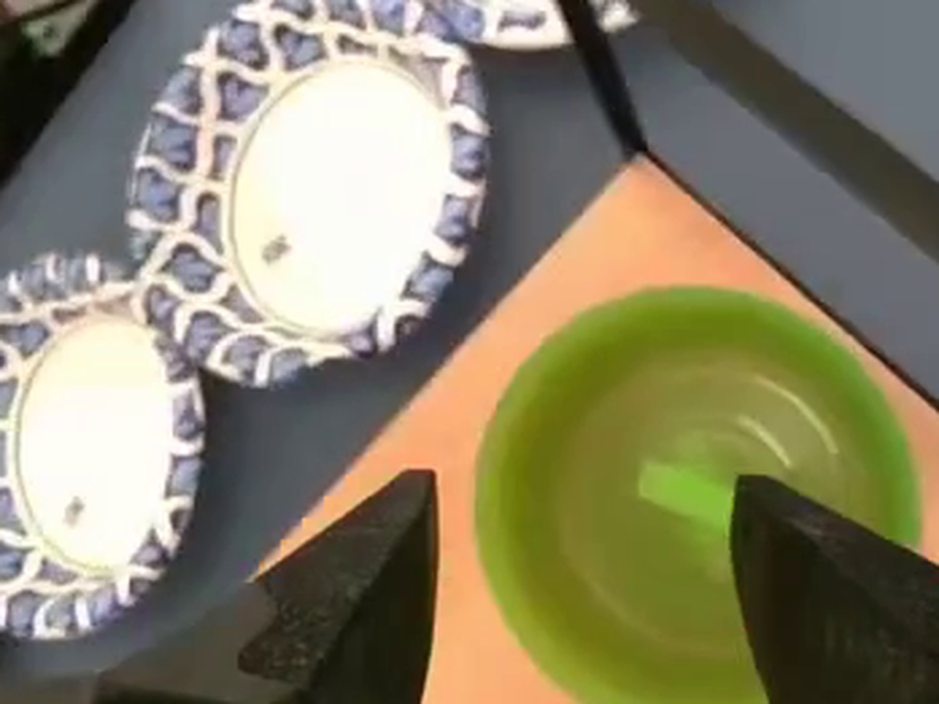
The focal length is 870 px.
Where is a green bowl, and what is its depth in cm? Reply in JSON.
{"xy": [692, 392], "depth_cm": 26.0}
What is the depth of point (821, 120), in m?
0.156
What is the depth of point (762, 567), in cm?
9.2
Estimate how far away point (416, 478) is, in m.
0.103
